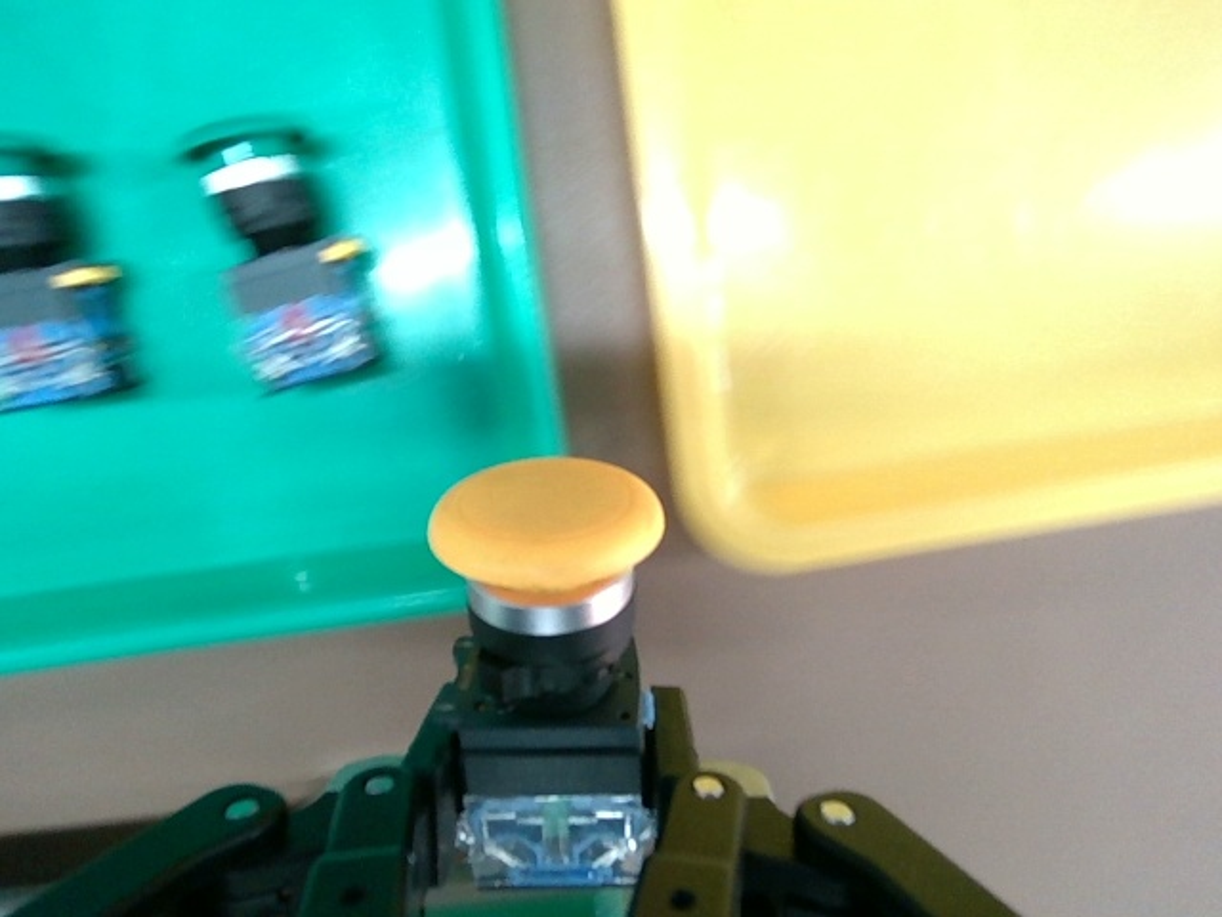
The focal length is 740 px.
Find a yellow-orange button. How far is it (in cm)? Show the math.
Position in the image: (541, 530)
Edge pixels: (430, 538), (662, 522)
Span in pixels = sqrt((662 - 430)^2 + (538 - 522)^2) = 233 px
Real span: about 4.0 cm
Distance from the camera = focal length * real span / span in pixels = 740 * 4.0 / 233 = 12.7 cm
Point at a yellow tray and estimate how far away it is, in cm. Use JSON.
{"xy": [930, 218], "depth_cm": 26.0}
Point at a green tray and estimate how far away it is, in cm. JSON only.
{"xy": [193, 507], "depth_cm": 26.1}
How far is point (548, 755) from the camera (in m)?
0.13
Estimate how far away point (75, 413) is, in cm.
25.3
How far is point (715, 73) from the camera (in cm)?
24.4
